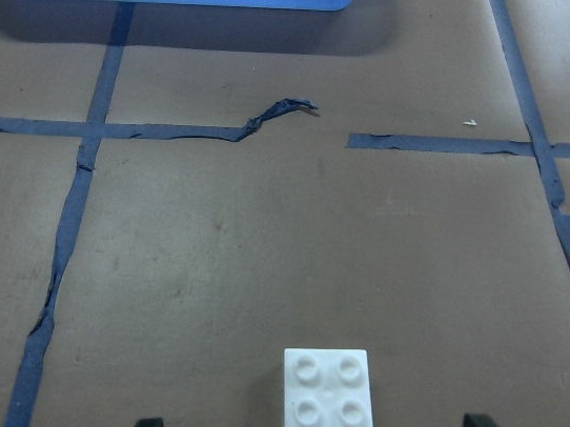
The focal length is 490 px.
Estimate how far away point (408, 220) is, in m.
0.24
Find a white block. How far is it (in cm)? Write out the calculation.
Position in the image: (327, 386)
Endpoints: (283, 395), (369, 396)
Span in the image = sqrt((369 - 283)^2 + (396 - 395)^2) = 86 px
Real span: about 3.1 cm
Distance = focal length * real span / span in the image = 490 * 3.1 / 86 = 17.7 cm
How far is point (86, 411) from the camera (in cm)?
19.3
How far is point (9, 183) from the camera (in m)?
0.24
